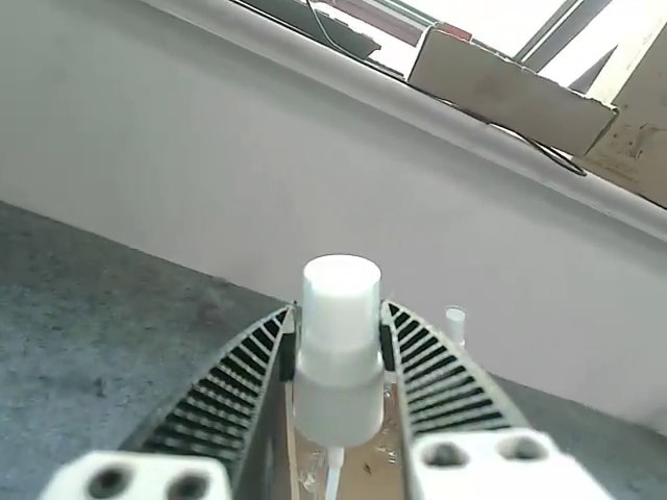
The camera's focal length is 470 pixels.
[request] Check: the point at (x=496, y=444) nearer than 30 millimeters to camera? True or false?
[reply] False.
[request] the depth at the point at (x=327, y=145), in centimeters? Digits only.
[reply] 47.2
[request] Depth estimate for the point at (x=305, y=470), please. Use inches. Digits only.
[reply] 13.4
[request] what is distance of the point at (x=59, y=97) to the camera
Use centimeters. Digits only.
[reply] 44.8
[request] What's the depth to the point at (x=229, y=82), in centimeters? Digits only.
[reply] 44.5
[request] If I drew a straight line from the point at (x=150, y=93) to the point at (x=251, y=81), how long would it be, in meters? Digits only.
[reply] 0.097
